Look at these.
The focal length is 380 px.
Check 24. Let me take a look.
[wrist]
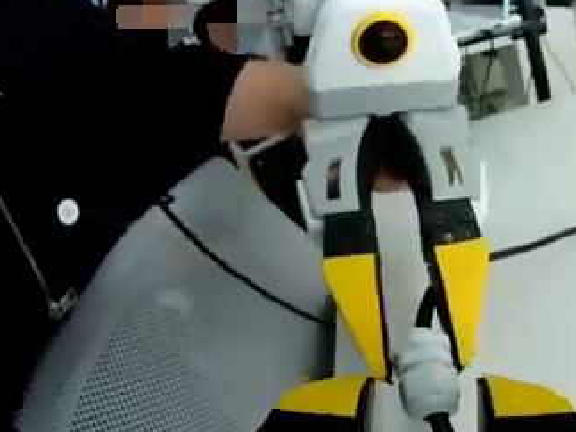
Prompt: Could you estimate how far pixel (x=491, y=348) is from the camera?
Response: ~8.4 in

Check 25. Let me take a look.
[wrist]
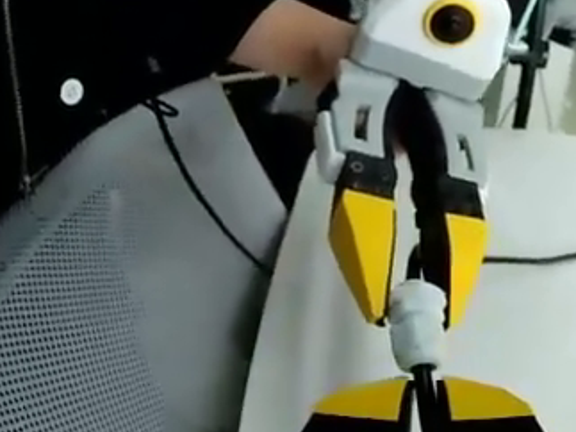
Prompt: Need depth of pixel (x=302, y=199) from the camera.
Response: ~16.7 in

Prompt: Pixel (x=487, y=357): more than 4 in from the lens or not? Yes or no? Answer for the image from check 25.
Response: yes

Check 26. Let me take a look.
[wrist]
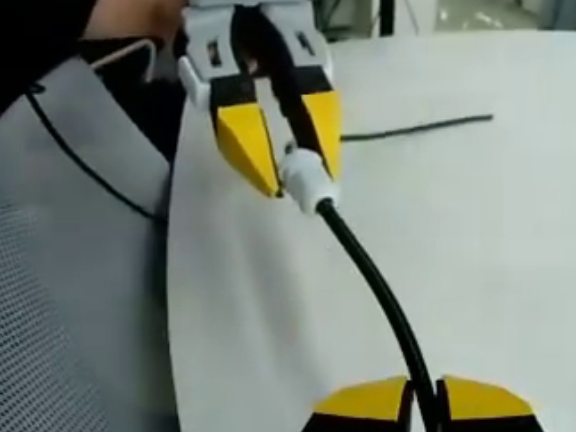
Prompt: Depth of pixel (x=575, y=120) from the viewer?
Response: ~13.9 in

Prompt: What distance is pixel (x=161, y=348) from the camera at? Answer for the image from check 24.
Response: ~9.4 in

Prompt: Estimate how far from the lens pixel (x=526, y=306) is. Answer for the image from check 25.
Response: ~10.1 in

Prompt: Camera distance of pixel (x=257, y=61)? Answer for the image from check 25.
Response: ~12.6 in

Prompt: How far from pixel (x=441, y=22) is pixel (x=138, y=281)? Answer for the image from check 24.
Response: ~10.0 in

